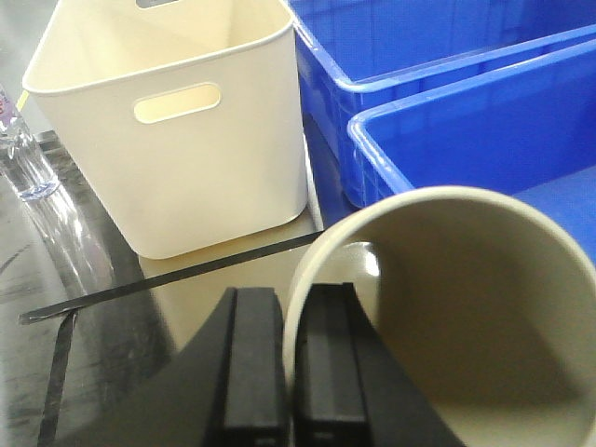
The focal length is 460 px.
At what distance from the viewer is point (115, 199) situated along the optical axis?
0.466 metres

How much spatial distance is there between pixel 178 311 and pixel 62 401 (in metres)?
0.130

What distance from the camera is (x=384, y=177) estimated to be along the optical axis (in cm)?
33.9

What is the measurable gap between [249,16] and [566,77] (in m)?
0.394

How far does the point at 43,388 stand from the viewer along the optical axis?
1.453 ft

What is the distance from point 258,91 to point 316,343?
35.4 centimetres

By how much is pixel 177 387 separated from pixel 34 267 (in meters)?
0.584

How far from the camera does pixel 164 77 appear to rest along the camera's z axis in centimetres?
38.7

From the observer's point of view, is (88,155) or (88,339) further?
(88,339)

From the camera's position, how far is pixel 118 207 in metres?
0.474

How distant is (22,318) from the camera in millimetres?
515

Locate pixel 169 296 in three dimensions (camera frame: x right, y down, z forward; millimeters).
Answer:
(-131, 102, 505)

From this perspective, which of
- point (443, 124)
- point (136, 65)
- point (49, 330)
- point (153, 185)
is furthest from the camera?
point (136, 65)

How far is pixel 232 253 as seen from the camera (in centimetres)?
53.7

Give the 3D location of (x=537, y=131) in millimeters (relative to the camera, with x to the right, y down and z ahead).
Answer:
(249, -72, 465)

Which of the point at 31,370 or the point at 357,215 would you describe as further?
the point at 31,370

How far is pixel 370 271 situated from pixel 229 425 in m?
0.137

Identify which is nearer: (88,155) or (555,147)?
(88,155)

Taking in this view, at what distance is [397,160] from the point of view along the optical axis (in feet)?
1.400

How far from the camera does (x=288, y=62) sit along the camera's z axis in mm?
421

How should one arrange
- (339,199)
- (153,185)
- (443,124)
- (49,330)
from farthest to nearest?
1. (339,199)
2. (49,330)
3. (153,185)
4. (443,124)

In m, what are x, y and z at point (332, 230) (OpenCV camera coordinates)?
(0.012, 0.007, 0.122)
